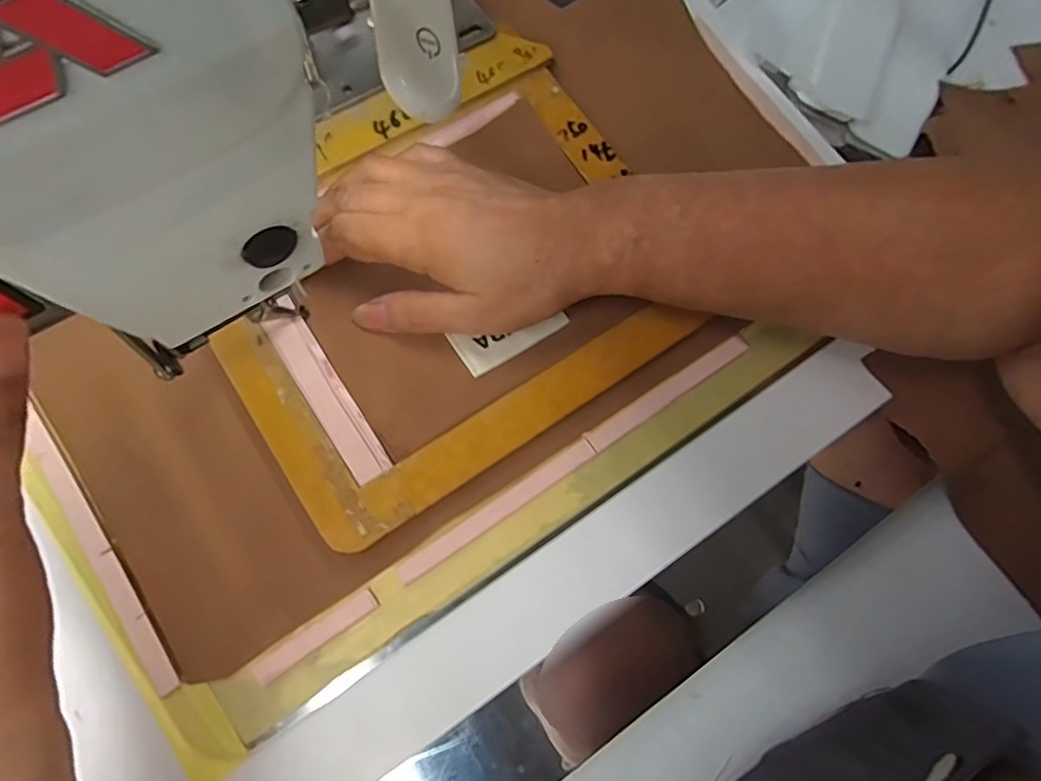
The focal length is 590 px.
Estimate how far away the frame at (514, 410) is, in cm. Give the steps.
Opposite edges: (245, 410), (620, 160)
Physical size ~ 23.6 cm
Apparent size = sqrt((620 - 245)**2 + (410 - 160)**2) = 451 px
Depth = focal length * physical size / apparent size = 590 * 23.6 / 451 = 30.9 cm
